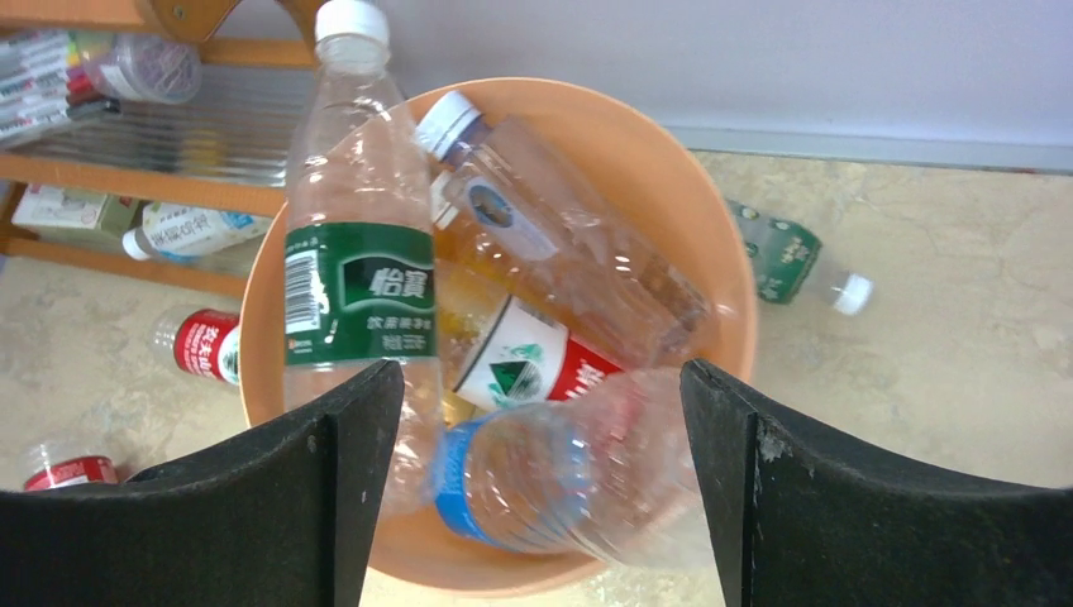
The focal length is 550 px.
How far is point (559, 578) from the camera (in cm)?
20.9
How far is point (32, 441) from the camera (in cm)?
55.8
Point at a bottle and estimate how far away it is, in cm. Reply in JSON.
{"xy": [359, 224], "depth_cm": 21.7}
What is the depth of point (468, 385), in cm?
27.5
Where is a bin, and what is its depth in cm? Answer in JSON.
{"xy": [628, 154], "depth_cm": 26.7}
